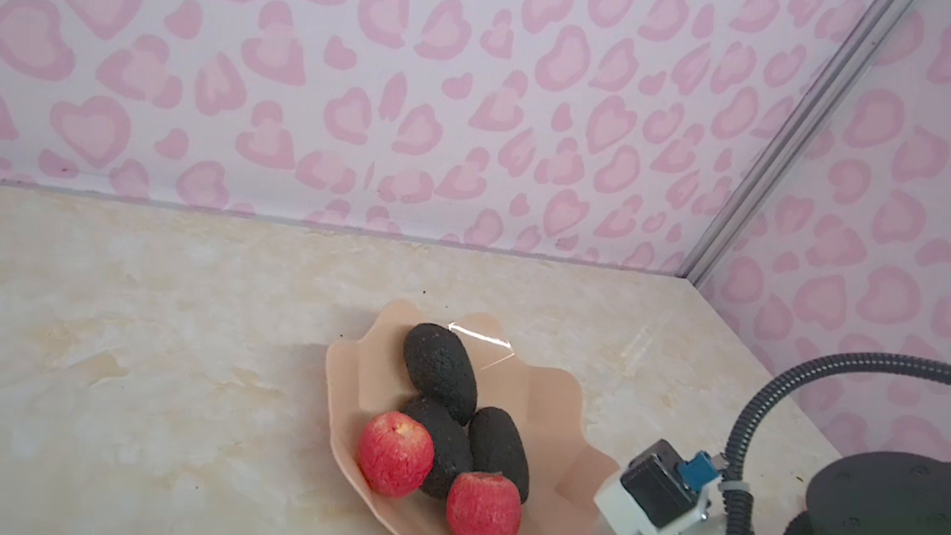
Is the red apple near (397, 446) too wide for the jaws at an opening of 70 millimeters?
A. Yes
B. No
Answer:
B
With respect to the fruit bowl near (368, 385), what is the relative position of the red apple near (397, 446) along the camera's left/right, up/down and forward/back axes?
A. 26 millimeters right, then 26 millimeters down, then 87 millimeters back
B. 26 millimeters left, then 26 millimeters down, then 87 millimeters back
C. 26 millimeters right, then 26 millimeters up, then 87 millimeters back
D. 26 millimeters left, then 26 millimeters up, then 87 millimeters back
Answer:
A
